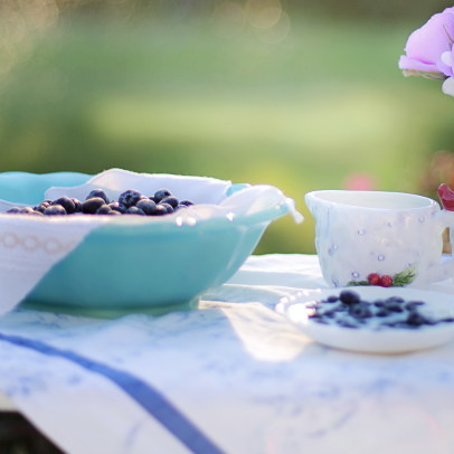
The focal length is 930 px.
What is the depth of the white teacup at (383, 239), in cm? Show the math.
Edge pixels: (314, 227), (446, 227)
True size: about 13.3 cm
Size in the image = 446 - 314 = 132 px
Depth = focal length * true size / size in the image = 930 * 13.3 / 132 = 93.7 cm
